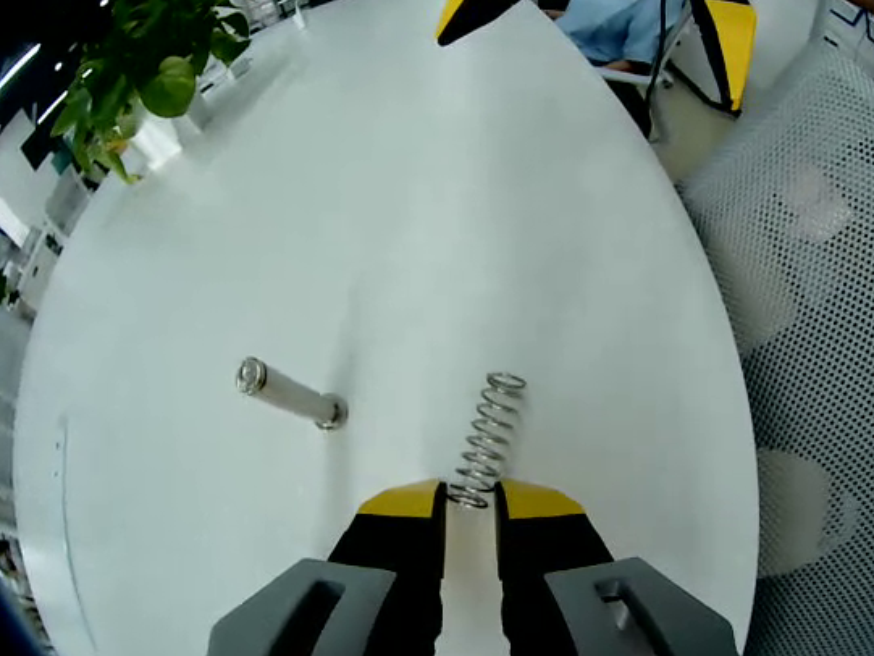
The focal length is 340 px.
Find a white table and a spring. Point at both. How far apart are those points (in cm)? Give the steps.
White table: at (417, 168), depth ~ 19.7 cm
Spring: at (490, 438), depth ~ 12.8 cm
Offset across the image ~ 15.1 cm
Depth offset = 19.7 - 12.8 = 6.9 cm
Total distance = sqrt(offset across the image**2 + depth offset**2) = sqrt(15.1**2 + 6.9**2) = 16.6 cm
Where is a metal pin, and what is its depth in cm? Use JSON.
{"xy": [289, 396], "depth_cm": 10.3}
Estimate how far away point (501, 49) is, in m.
0.282
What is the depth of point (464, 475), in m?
0.123
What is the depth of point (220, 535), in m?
0.118
